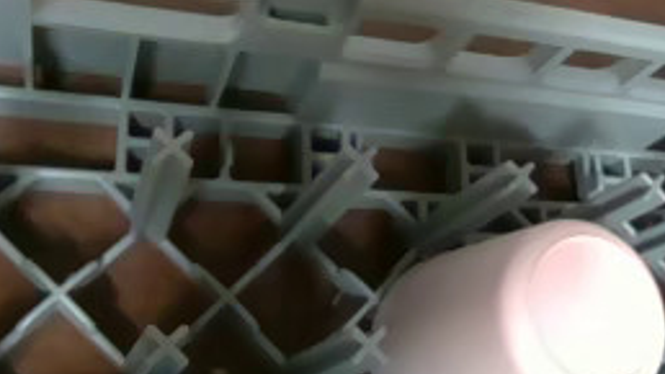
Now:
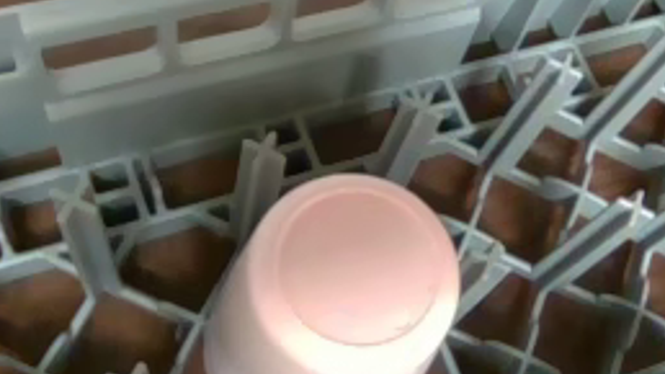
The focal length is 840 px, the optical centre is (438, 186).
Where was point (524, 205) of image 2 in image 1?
hidden
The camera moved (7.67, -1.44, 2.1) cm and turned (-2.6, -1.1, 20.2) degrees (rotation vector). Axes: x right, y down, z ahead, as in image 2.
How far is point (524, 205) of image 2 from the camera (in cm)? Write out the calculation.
Match in image 1: hidden, so can't triangulate
Estimated depth ≈ 35.7 cm
